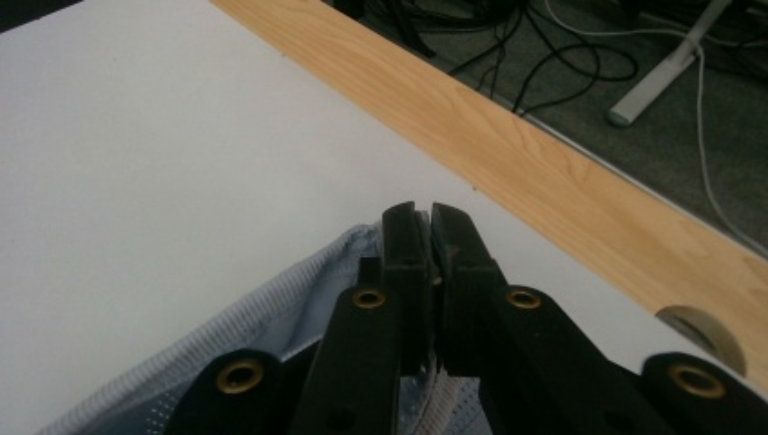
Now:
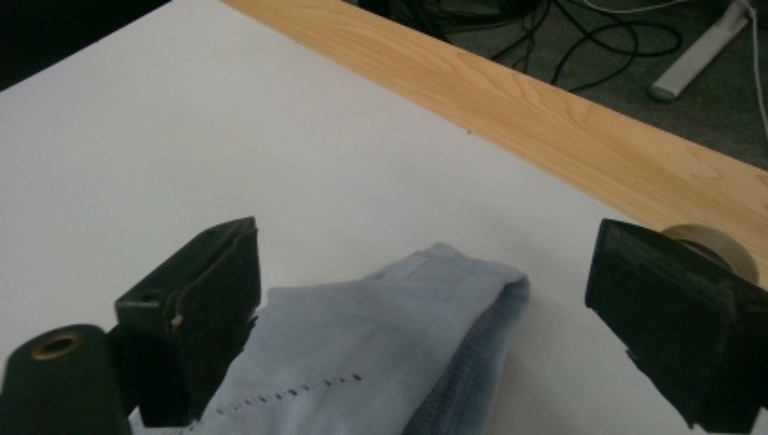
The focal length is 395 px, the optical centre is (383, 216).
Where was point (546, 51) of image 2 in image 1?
[515, 63]
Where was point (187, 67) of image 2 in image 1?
[154, 69]
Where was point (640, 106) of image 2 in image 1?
[598, 128]
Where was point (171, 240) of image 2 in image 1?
[134, 292]
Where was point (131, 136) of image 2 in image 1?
[83, 151]
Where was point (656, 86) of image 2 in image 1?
[614, 111]
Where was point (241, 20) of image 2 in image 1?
[219, 18]
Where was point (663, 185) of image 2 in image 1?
[659, 260]
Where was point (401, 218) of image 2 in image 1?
hidden
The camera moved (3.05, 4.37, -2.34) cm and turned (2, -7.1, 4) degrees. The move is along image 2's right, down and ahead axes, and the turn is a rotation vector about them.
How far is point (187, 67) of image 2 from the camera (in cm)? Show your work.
Same point in image 1: (154, 69)
Lens distortion: small
Corrected for the turn = (154, 69) rotated by (-2, 7.1, -4) degrees = (209, 106)
Parallax in y = 106 − 67 = 39 px
Pixels from centre = 106 − 216 = -110 px
Depth = (focal length × move down − pixels from centre × move ahead) / parallax = (395 × 4.37 − (-110) × (-2.34)) / 39 = (1726.15 − 257.4) / 39 = 1468.75 / 39 = 37.7 cm
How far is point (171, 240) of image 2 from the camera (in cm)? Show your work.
Same point in image 1: (134, 292)
Lens distortion: small
Corrected for the turn = (134, 292) rotated by (-2, 7.1, -4) degrees = (202, 316)
Parallax in y = 316 − 240 = 76 px
Pixels from centre = 316 − 216 = 100 px
Depth = (focal length × move down − pixels from centre × move ahead) / parallax = (395 × 4.37 − 100 × (-2.34)) / 76 = (1726.15 − (-234)) / 76 = 1960.15 / 76 = 25.8 cm
